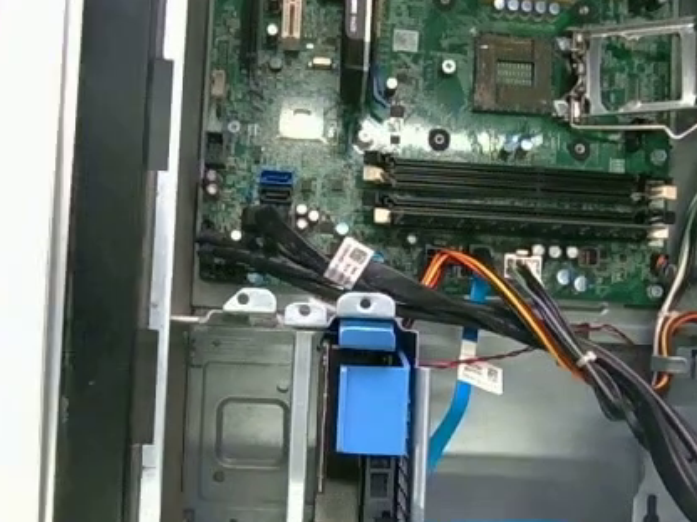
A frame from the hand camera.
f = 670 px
What depth does the camera see the point seen at <372, 407> at? 7.6 in.
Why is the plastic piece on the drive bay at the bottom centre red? It isn't red; the plastic piece on the drive bay is blue.
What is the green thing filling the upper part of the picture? A computer motherboard
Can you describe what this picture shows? It shows the inside of an open desktop computer, with a green motherboard, an empty processor socket with its metal latch open, bundles of cables and a blue plastic drive holder in a metal case.
The surface at <295, 186> — depth? 13.5 in.
